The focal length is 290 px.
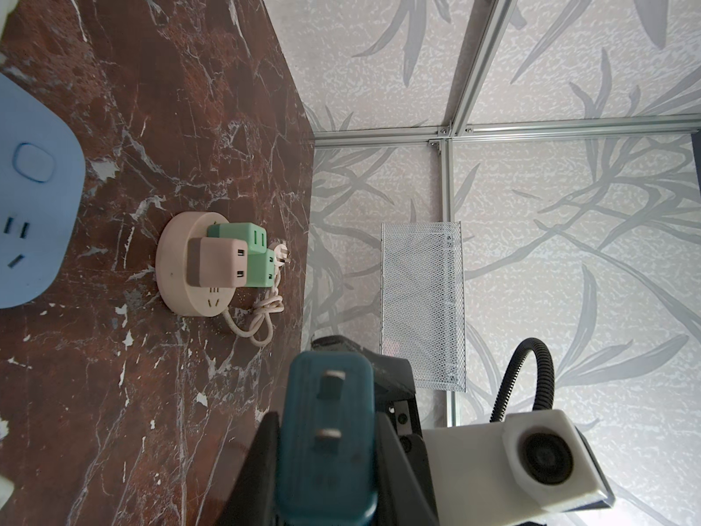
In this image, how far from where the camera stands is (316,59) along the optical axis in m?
0.62

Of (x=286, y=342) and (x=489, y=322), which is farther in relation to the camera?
(x=489, y=322)

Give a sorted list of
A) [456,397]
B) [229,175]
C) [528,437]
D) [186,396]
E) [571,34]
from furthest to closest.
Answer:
[456,397] → [571,34] → [229,175] → [186,396] → [528,437]

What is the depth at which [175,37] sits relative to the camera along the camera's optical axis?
273mm

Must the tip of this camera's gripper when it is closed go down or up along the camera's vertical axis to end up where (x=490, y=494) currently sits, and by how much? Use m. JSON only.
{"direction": "down", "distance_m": 0.052}

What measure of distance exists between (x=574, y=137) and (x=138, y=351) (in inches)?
39.83

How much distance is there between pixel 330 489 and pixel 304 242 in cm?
68.1

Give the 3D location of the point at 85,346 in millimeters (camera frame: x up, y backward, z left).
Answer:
(-54, -194, 184)

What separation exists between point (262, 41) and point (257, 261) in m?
0.37

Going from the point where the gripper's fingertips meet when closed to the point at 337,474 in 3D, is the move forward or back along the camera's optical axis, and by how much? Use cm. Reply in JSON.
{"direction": "back", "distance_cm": 1.9}

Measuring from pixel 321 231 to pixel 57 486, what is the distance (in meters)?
0.69

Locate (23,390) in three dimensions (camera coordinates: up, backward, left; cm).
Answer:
(-6.8, -16.0, 18.9)

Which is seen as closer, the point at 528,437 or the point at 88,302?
the point at 528,437

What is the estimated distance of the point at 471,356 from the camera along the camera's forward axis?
741 millimetres

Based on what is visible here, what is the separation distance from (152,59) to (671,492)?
1115 mm

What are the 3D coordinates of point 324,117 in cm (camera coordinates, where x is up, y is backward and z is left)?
(36.7, -79.3, 7.3)

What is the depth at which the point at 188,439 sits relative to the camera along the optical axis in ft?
1.00

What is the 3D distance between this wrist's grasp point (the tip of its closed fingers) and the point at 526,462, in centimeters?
10.9

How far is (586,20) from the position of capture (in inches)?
21.09

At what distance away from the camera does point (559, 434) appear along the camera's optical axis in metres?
0.14

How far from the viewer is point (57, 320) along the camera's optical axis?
0.18 metres

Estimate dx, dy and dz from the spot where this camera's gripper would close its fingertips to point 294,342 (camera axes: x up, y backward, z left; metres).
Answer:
(-0.121, -0.582, 0.126)

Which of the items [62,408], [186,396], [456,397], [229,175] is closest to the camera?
[62,408]

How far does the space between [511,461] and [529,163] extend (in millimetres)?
829

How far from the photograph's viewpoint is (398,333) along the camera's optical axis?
65.8 cm

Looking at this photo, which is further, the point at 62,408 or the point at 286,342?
the point at 286,342

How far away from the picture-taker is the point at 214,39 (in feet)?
1.11
